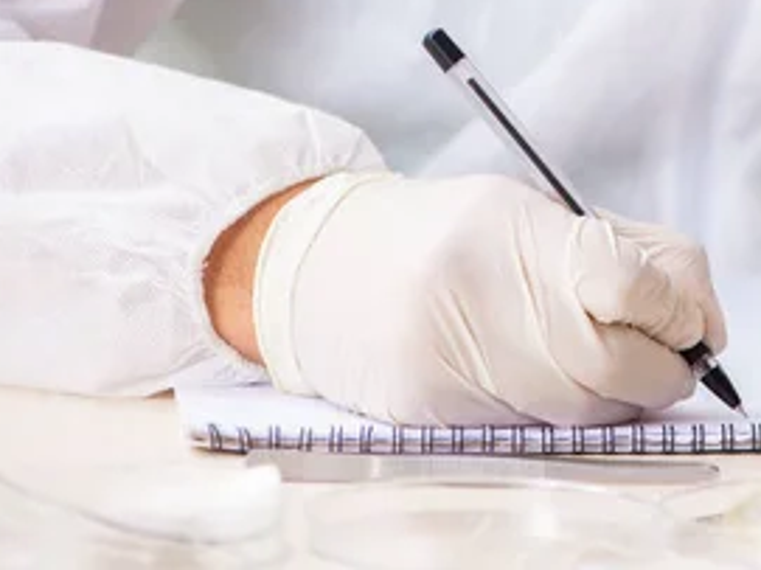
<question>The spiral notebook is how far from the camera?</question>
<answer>Approx. 1152 millimetres.</answer>
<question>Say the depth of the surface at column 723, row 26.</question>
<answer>Approx. 1383 millimetres.</answer>
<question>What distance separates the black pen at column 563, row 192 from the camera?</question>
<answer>Approx. 1113 millimetres.</answer>
